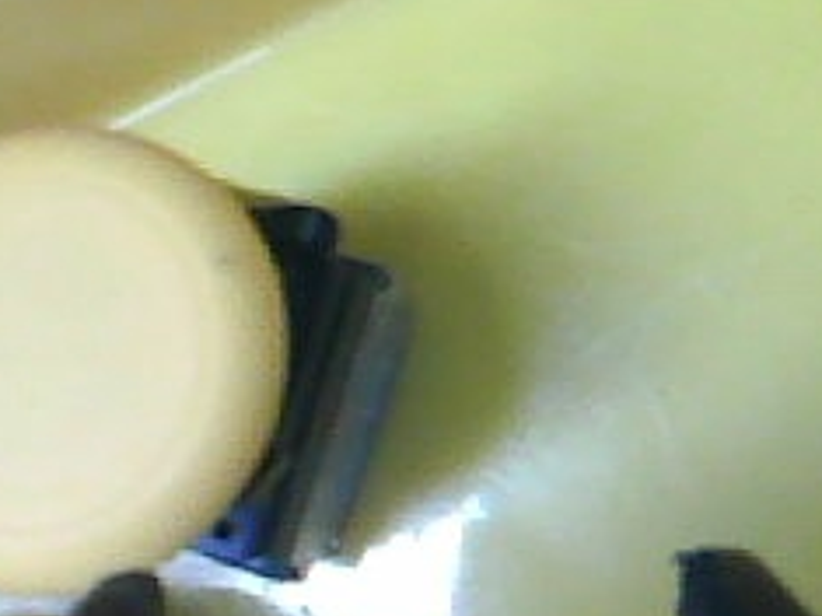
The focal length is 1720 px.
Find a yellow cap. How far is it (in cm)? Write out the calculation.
Location: (54, 358)
Edge pixels: (55, 131), (55, 593)
Size in pixels = 593 - 131 = 462 px
True size ≈ 3.8 cm
Depth = focal length × true size / size in pixels = 1720 × 3.8 / 462 = 14.1 cm
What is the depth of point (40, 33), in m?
0.209
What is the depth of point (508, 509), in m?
0.209
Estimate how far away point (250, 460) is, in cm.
14.1
